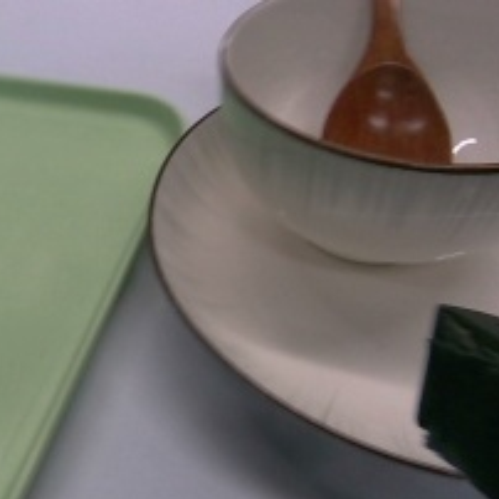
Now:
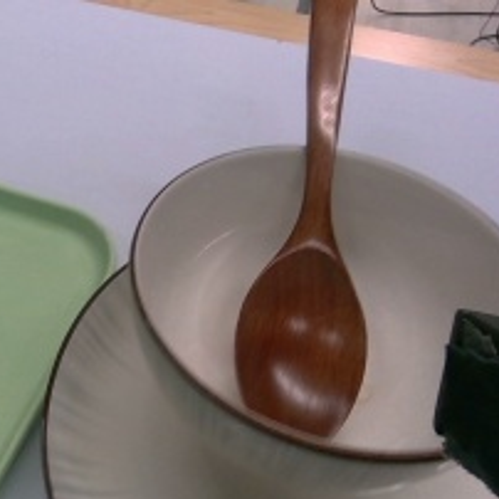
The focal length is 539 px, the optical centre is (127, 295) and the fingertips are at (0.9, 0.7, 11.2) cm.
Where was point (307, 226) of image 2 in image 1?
[379, 45]
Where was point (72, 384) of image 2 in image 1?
[170, 218]
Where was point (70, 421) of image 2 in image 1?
[175, 248]
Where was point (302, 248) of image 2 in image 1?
[376, 66]
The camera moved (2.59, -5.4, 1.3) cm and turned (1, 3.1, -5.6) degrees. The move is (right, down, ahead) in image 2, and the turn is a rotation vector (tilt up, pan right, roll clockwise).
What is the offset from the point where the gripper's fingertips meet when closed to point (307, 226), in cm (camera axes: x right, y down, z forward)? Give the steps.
Match in image 1: (379, 45)
Lens distortion: small
Corrected for the turn = (379, 45) rotated by (-1, -3.1, 5.6) degrees = (364, 86)
Shift in y = 86 - 226 = -140 px
Pixels from centre = 86 - 295 = -209 px
Depth = (focal length * move down - pixels from centre * move ahead) / shift = (539 * (-5.4) - (-209) * 1.3) / (-140) = (-2910.6 - (-271.7)) / (-140) = -2638.9 / (-140) = 18.8 cm
Right of the camera = (x - centre x) * depth / focal length = (307 - 127) * 18.8 / 539 = 6.3 cm
Down from the camera = (y - centre y) * depth / focal length = (226 - 295) * 18.8 / 539 = -2.4 cm
From the fingertips = (right, down, depth) - fingertips = (6.3, -2.4, 18.8) - (0.9, 0.7, 11.2) = (5.4, -3.1, 7.6) cm
If I closed now, would that point be between the fingertips? no
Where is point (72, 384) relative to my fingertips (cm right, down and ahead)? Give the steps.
Match in image 1: (170, 218)
Lens distortion: small
Corrected for the turn = (170, 218) rotated by (-1, -3.1, 5.6) degrees = (148, 231)
Shift in y = 231 - 384 = -153 px
Pixels from centre = 231 - 295 = -64 px
Depth = (focal length * move down - pixels from centre * move ahead) / shift = (539 * (-5.4) - (-64) * 1.3) / (-153) = (-2910.6 - (-83.2)) / (-153) = -2827.4 / (-153) = 18.5 cm
Right of the camera = (x - centre x) * depth / focal length = (72 - 127) * 18.5 / 539 = -1.9 cm
Down from the camera = (y - centre y) * depth / focal length = (384 - 295) * 18.5 / 539 = 3.1 cm
From the fingertips = (right, down, depth) - fingertips = (-1.9, 3.1, 18.5) - (0.9, 0.7, 11.2) = (-2.8, 2.4, 7.3) cm
If I closed now, would that point be between the fingertips? no
